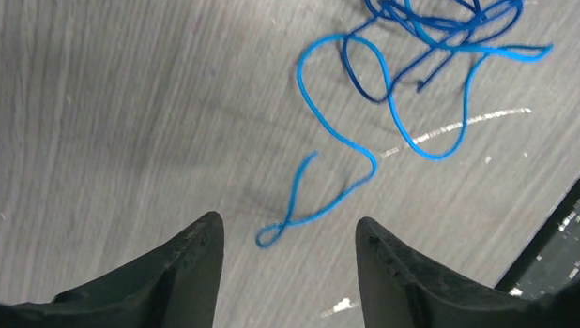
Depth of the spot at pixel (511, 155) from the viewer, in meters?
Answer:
0.211 meters
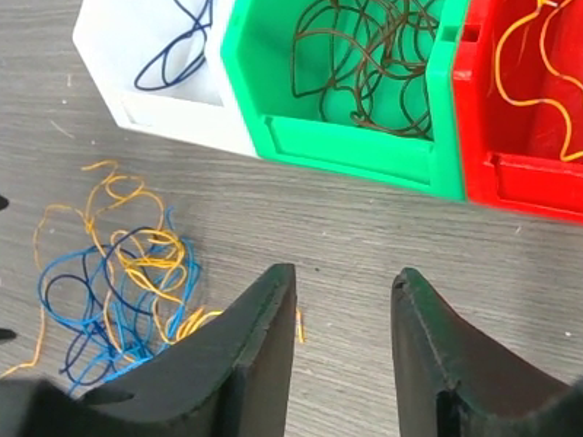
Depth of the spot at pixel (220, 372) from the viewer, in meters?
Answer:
0.085 meters
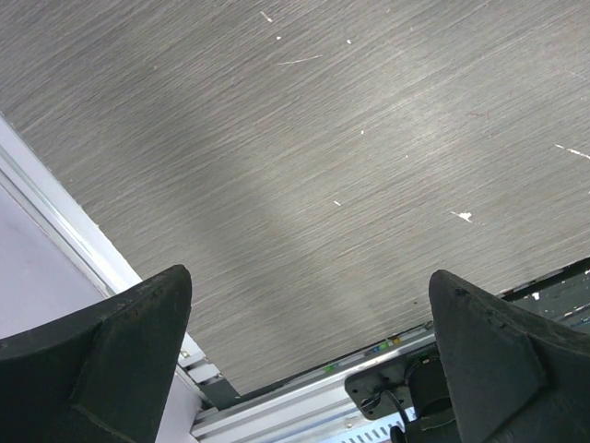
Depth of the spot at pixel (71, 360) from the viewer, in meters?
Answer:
0.078 meters
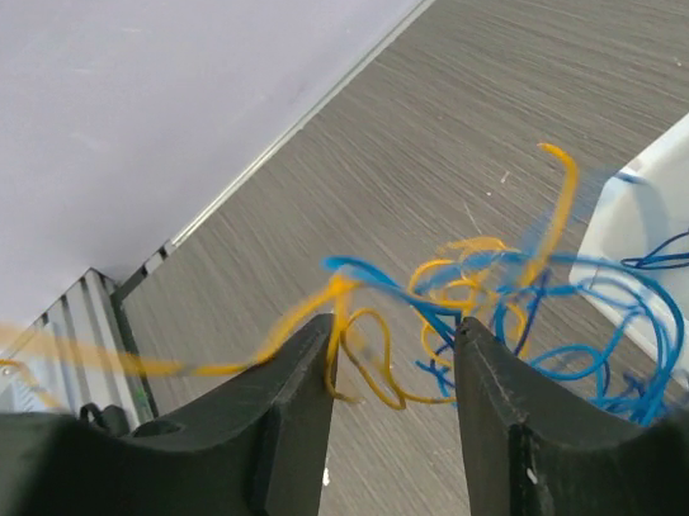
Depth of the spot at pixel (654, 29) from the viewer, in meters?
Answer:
0.394 meters
